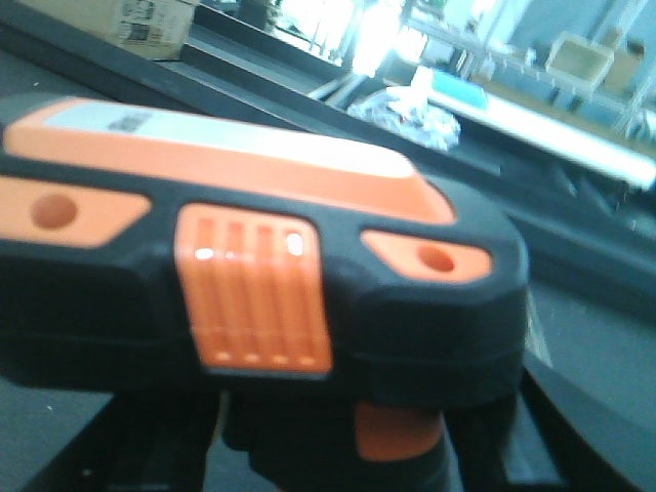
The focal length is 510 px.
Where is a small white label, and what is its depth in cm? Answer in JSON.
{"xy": [338, 154], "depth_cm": 9.2}
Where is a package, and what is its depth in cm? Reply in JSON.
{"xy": [151, 28], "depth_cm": 86.0}
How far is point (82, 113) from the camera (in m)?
0.089
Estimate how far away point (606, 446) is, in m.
0.071
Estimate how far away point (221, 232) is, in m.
0.069
